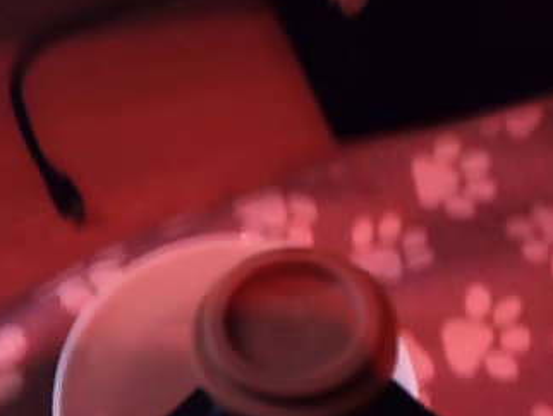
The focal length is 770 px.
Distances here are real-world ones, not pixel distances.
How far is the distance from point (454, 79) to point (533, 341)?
0.398ft

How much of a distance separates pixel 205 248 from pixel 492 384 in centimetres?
12.5

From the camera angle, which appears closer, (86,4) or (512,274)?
(512,274)

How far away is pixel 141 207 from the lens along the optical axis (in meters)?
0.295

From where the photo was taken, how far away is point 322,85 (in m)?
0.334

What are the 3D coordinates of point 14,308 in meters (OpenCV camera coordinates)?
(-0.080, 0.031, 0.236)

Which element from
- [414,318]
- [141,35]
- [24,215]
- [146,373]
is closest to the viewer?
[146,373]

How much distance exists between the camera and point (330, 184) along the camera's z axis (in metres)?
0.288

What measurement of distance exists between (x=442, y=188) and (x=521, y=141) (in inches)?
1.49

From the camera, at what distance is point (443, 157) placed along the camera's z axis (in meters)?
0.302

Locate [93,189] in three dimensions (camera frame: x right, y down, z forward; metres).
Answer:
(-0.071, -0.007, 0.298)

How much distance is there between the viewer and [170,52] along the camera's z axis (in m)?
0.347

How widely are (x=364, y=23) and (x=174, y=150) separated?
10.8cm

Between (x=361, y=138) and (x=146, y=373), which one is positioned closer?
(x=146, y=373)

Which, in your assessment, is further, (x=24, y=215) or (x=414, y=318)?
(x=24, y=215)

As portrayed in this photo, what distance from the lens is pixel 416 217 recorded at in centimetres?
29.0

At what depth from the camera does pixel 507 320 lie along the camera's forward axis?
26.9 centimetres

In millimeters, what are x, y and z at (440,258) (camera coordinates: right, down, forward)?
(58, 18, 275)

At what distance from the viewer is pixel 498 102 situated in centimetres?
33.0

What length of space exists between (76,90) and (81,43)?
2.8cm

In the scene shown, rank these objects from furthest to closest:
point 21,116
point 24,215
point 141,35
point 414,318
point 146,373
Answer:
1. point 141,35
2. point 21,116
3. point 24,215
4. point 414,318
5. point 146,373

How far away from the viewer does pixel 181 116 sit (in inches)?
12.80

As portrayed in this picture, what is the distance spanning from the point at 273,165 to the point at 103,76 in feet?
0.285
